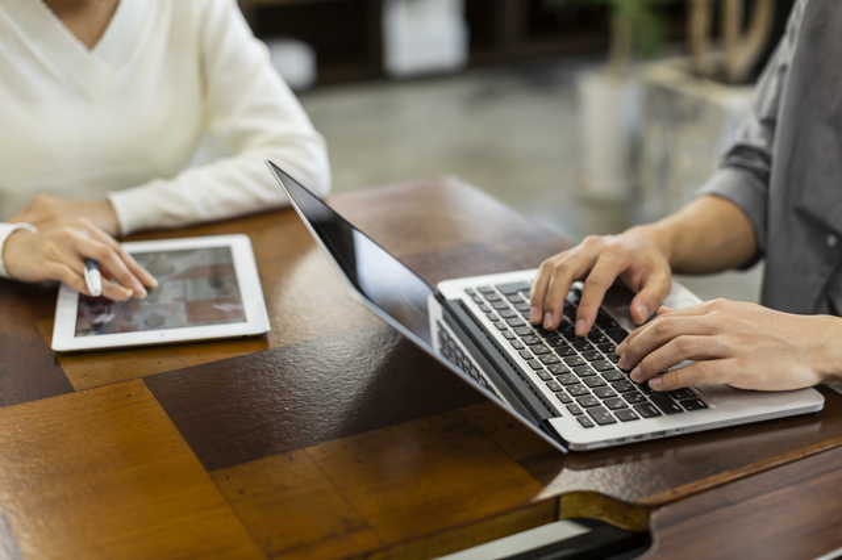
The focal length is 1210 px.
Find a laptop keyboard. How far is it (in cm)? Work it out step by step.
Position in the image: (578, 360)
Edges: (467, 289), (680, 413)
Apparent size = √((680 - 467)² + (413 - 289)²) = 246 px
True size ≈ 18.7 cm
Distance = focal length · true size / apparent size = 1210 · 18.7 / 246 = 92.0 cm
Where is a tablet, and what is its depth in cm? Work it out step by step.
Position in the image: (176, 301)
Edges: (53, 330), (258, 278)
Apparent size = √((258 - 53)² + (330 - 278)²) = 211 px
True size ≈ 18.2 cm
Distance = focal length · true size / apparent size = 1210 · 18.2 / 211 = 104.4 cm
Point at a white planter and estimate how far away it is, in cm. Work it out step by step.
Position in the image: (608, 136)
Edges: (607, 200), (608, 75)
Apparent size = √((608 - 607)² + (200 - 75)²) = 125 px
True size ≈ 27.6 cm
Distance = focal length · true size / apparent size = 1210 · 27.6 / 125 = 267.2 cm
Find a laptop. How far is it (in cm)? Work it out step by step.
Position in the image: (532, 355)
Edges: (267, 162), (816, 410)
Apparent size = √((816 - 267)² + (410 - 162)²) = 602 px
True size ≈ 45.6 cm
Distance = focal length · true size / apparent size = 1210 · 45.6 / 602 = 91.7 cm
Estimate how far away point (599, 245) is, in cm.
102.4
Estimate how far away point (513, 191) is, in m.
2.722
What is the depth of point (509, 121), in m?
3.233
